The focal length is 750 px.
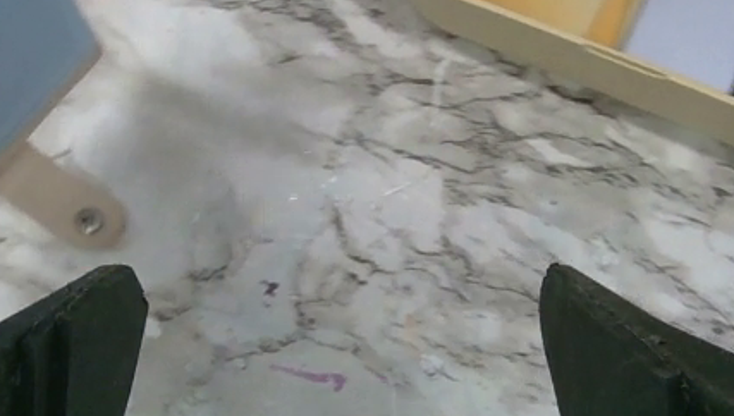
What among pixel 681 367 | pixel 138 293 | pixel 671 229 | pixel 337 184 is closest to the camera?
pixel 681 367

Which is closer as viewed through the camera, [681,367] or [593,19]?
[681,367]

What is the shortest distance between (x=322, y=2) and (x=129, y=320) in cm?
16.9

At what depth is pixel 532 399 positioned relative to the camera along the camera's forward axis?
0.247m

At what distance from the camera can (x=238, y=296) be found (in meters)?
0.267

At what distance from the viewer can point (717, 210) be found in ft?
0.804

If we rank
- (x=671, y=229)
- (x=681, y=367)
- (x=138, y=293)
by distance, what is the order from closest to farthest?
(x=681, y=367)
(x=138, y=293)
(x=671, y=229)

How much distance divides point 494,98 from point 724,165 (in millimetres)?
79

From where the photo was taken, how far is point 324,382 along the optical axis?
0.847ft

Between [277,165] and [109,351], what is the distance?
0.146 m

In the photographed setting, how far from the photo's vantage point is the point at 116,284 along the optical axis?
5.32 inches

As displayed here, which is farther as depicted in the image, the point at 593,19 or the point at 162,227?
the point at 162,227

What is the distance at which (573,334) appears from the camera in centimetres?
12.6

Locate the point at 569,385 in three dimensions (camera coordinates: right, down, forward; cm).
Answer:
(3.5, 3.0, 12.8)

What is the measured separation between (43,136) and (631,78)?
0.215m

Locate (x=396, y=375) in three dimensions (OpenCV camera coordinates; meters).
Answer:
(0.010, 0.057, 0.255)

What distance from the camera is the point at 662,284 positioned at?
9.64 inches

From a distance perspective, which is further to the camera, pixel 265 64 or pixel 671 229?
pixel 265 64

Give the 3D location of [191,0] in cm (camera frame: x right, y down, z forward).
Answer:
(-6.8, -8.0, 28.5)

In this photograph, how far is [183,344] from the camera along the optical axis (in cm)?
26.8

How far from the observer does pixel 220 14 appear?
0.283m

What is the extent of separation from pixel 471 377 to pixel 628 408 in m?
0.153
